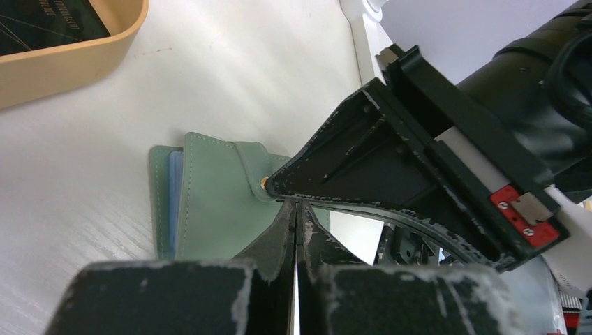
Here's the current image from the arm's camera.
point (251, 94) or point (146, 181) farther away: point (251, 94)
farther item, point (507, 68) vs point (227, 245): point (227, 245)
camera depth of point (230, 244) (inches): 6
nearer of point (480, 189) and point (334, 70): point (480, 189)
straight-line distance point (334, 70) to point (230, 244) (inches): 9
